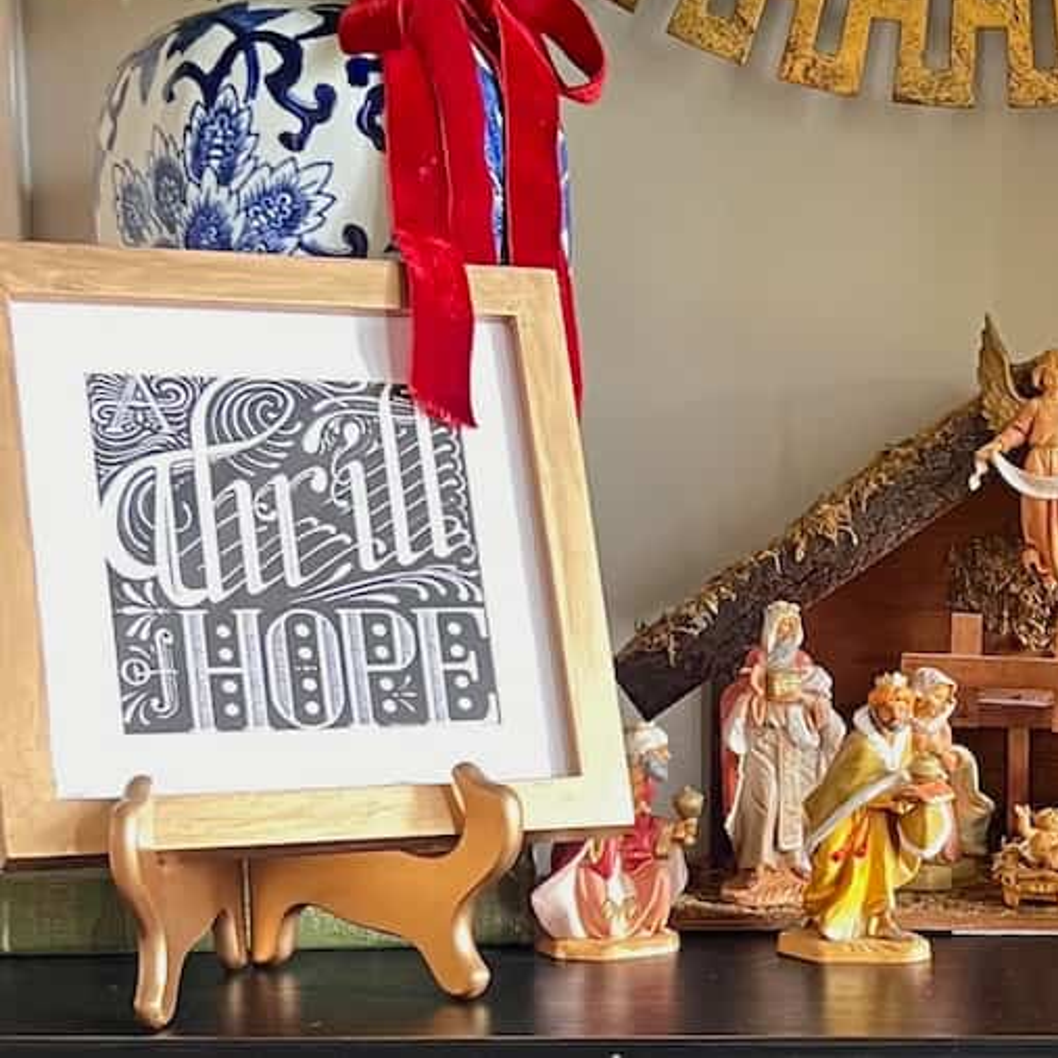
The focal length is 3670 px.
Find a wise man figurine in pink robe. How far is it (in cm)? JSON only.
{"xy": [622, 871], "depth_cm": 146.1}
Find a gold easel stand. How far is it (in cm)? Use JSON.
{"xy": [309, 881], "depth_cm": 139.8}
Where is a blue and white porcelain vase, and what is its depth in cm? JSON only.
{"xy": [257, 130], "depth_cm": 146.8}
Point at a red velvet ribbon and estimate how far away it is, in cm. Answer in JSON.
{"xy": [447, 119], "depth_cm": 146.6}
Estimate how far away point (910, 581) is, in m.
1.658
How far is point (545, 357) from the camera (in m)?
1.450
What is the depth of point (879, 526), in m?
1.575
